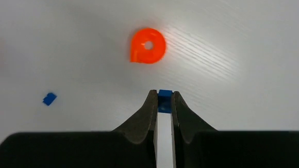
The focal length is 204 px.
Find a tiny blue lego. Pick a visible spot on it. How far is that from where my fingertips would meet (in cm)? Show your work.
Where the fingertips would meet: at (164, 93), depth ≈ 14.9 cm
Tiny blue lego: at (165, 93), depth ≈ 14.0 cm
Forward = object depth - fingertip depth = 14.0 - 14.9 = -0.9 cm
Right of the fingertips ≈ 0.0 cm
Down from the fingertips ≈ -0.1 cm
Total distance = sqrt(forward^2 + right^2 + down^2) = sqrt((-0.9)^2 + 0.0^2 + (-0.1)^2) = 0.9 cm
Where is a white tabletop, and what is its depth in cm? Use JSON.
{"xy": [257, 15], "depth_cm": 29.3}
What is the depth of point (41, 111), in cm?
28.9
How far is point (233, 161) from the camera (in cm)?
3.1
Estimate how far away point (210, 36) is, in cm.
29.2
